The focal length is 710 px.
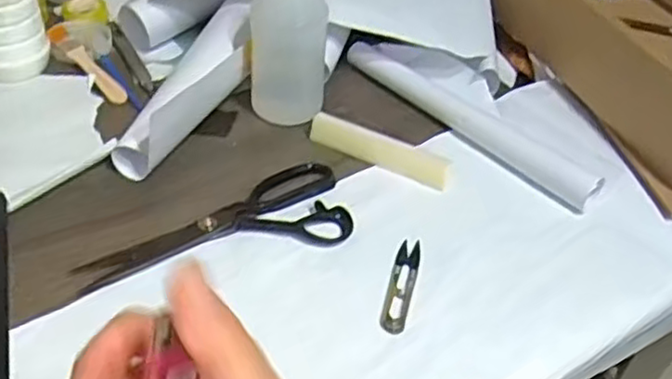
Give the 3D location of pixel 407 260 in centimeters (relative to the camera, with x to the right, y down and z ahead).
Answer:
(6.2, 6.2, 61.5)

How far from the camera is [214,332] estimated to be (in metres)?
0.226

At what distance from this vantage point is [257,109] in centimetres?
75.7

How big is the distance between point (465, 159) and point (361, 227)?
14.7cm

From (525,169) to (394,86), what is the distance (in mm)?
182

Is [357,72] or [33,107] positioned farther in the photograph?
[357,72]

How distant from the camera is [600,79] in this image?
30.14 inches

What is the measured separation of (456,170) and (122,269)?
0.329 meters

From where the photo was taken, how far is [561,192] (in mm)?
679

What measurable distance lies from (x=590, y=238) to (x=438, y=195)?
0.145 metres

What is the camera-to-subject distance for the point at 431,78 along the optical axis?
0.782m

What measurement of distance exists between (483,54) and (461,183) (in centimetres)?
17.0

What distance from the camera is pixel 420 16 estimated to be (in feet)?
2.698

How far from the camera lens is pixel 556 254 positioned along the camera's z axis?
0.662 m

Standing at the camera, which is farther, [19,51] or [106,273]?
[19,51]

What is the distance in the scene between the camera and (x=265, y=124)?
29.28 inches

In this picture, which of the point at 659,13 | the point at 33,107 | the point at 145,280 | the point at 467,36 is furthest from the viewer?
the point at 659,13

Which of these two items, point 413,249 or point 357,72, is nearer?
point 413,249

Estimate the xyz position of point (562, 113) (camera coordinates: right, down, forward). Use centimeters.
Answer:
(24.5, -8.2, 76.6)

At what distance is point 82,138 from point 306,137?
8.79 inches

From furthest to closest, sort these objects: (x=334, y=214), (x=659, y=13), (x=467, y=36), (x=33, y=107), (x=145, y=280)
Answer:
(x=659, y=13), (x=467, y=36), (x=33, y=107), (x=334, y=214), (x=145, y=280)

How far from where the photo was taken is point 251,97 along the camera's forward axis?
756mm

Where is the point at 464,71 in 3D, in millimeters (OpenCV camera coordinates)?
(141, -129, 776)
